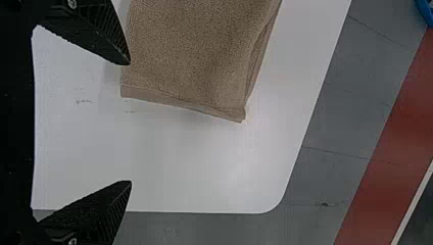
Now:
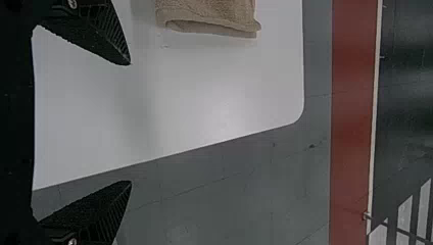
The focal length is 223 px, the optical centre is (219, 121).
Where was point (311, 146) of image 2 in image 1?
[324, 204]
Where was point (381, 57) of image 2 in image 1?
out of view
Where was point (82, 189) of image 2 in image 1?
hidden
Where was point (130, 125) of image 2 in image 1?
[68, 176]
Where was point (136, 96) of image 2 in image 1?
[82, 152]
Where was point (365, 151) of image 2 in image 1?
[388, 232]
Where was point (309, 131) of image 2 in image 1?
[329, 187]
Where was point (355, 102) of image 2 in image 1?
[397, 176]
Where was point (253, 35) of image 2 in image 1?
[238, 119]
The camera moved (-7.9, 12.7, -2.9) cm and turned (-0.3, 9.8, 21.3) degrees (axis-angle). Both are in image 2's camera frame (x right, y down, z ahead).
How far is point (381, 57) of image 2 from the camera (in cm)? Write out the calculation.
Same point in image 1: out of view, so can't triangulate
Depth by eye ≈ 240.5 cm
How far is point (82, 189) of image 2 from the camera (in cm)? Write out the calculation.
Same point in image 1: hidden, so can't triangulate
Depth by eye ≈ 94.5 cm
